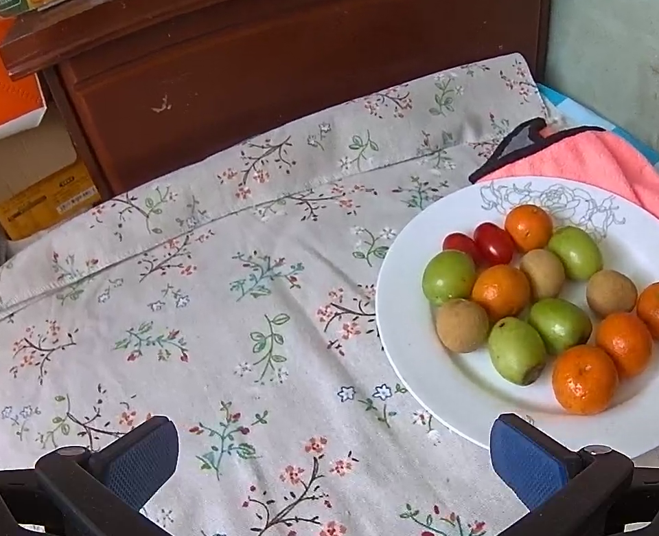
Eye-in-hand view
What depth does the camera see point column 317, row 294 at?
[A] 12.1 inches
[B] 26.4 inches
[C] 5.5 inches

[A]

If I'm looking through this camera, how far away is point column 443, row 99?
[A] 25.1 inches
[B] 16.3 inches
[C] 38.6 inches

[B]

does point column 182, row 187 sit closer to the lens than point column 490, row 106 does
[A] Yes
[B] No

[A]

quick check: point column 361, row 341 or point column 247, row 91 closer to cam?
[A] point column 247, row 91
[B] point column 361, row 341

[B]

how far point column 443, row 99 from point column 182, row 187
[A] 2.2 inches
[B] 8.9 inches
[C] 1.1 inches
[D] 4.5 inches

[B]

